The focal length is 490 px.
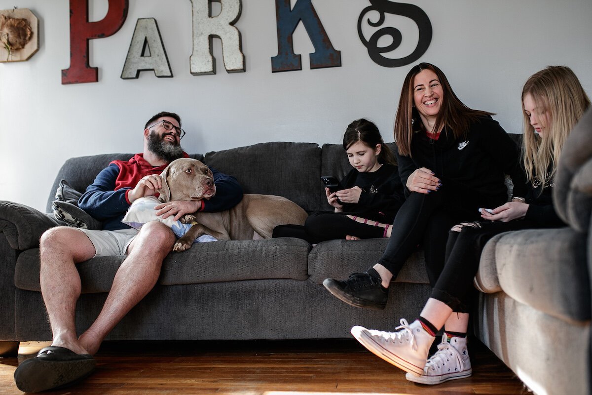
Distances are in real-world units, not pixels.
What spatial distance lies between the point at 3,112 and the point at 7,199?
2.06ft

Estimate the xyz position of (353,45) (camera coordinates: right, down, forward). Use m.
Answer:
(0.37, -0.96, 3.08)

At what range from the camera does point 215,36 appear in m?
3.21

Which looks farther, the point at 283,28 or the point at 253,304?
the point at 283,28

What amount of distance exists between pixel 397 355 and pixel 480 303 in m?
0.42

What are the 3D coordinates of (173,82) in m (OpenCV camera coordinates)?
(-0.82, -0.77, 3.29)

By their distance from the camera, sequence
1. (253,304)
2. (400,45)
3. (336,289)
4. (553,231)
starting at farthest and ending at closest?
(400,45) → (253,304) → (336,289) → (553,231)

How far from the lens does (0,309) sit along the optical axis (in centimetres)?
211

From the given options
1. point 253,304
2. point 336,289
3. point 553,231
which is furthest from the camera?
point 253,304

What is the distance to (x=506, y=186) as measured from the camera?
204 centimetres

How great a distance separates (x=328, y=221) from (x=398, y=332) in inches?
29.4

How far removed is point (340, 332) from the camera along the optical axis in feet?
6.28

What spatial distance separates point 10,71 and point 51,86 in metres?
0.35

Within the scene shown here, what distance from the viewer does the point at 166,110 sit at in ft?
10.8

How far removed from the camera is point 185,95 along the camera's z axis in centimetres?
328

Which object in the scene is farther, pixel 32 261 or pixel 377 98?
pixel 377 98

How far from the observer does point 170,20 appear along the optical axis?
3.29 m

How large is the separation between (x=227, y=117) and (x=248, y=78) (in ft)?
0.94

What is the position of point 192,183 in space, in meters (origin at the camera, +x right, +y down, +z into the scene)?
(-0.51, -0.07, 2.40)

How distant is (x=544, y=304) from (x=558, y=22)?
245 centimetres

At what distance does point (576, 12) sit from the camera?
2.87 metres

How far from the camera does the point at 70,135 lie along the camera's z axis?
134 inches

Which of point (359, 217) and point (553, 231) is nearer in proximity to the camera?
point (553, 231)
